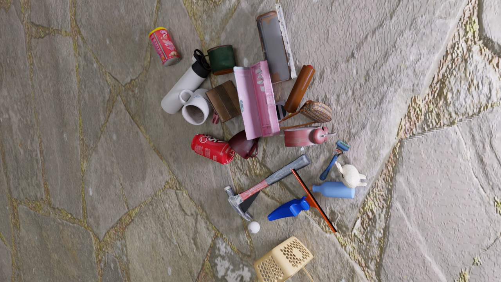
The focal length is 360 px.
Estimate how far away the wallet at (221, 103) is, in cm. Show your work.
Edge pixels: (217, 85), (233, 118)
Real size ≈ 11.9 cm
Size in the image = sqrt((233 - 217)^2 + (118 - 85)^2) = 37 px
Depth = focal length * real size / size in the image = 360 * 11.9 / 37 = 115.8 cm
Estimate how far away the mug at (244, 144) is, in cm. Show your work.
Edge pixels: (233, 135), (256, 154)
Real size ≈ 9.8 cm
Size in the image = sqrt((256 - 233)^2 + (154 - 135)^2) = 30 px
Depth = focal length * real size / size in the image = 360 * 9.8 / 30 = 117.6 cm
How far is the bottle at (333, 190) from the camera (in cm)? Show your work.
Edge pixels: (312, 188), (355, 190)
Real size ≈ 13.0 cm
Size in the image = sqrt((355 - 312)^2 + (190 - 188)^2) = 43 px
Depth = focal length * real size / size in the image = 360 * 13.0 / 43 = 108.8 cm
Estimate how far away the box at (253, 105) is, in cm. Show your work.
Edge pixels: (251, 65), (264, 137)
Real size ≈ 22.4 cm
Size in the image = sqrt((264 - 251)^2 + (137 - 65)^2) = 73 px
Depth = focal length * real size / size in the image = 360 * 22.4 / 73 = 110.5 cm
